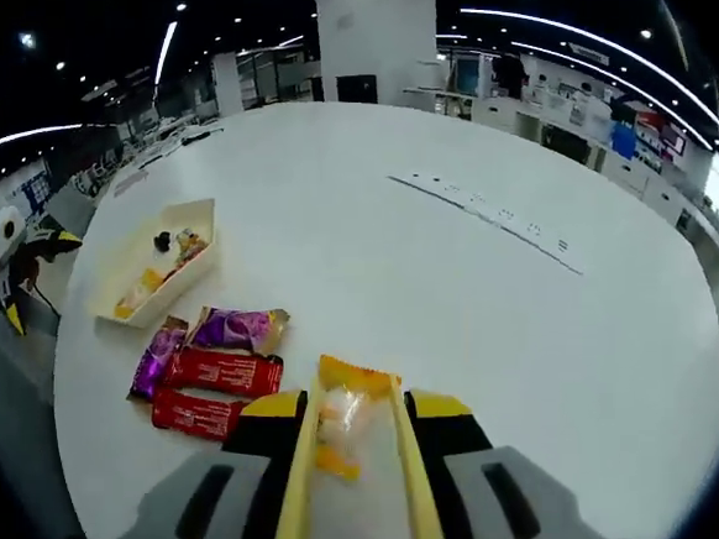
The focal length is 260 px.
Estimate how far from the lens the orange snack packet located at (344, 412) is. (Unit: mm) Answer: Roughly 122 millimeters.
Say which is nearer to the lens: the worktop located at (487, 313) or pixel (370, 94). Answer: The worktop located at (487, 313).
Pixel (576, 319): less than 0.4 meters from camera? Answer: Yep.
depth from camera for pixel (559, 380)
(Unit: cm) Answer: Roughly 13.7 centimeters.
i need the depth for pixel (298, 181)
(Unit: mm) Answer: Roughly 384 millimeters.
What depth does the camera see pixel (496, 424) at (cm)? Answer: Roughly 12.5 centimeters.
